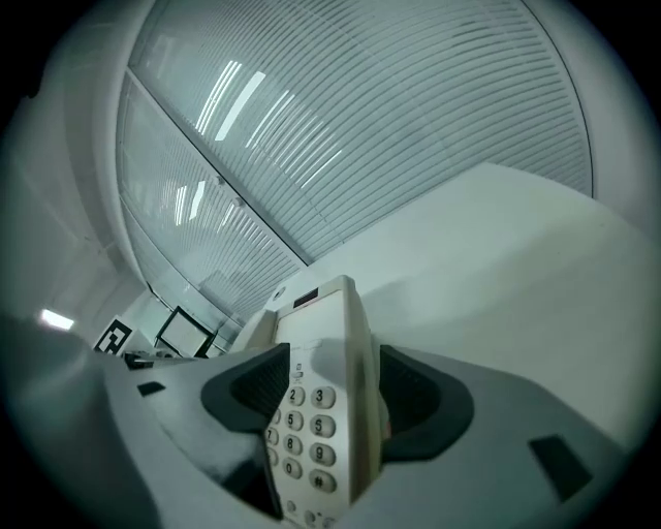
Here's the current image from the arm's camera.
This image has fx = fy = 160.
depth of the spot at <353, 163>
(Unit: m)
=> 0.341 m
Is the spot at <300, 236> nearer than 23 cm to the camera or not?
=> no
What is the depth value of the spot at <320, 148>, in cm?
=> 33.4 cm
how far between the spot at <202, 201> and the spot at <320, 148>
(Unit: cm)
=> 52.7 cm
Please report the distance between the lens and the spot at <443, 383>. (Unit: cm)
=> 4.7 cm
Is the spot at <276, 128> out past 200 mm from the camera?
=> yes
